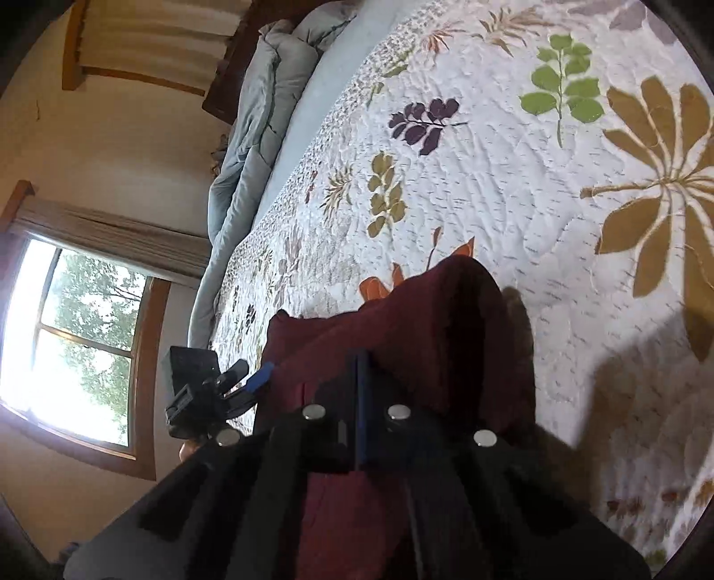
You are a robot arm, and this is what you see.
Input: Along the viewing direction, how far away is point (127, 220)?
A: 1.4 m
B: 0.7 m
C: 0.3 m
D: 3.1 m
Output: A: 1.4 m
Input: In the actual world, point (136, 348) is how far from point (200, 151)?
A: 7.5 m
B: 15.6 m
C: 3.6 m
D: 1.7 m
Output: D: 1.7 m
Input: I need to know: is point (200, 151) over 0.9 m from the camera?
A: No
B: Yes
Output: B: Yes
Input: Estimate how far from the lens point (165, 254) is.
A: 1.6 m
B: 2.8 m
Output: A: 1.6 m
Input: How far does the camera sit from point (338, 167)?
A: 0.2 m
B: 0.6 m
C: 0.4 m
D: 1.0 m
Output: C: 0.4 m
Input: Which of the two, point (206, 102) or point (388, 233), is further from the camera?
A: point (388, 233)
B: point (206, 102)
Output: B: point (206, 102)
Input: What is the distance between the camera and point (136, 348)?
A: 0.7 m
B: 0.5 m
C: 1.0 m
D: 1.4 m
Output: D: 1.4 m
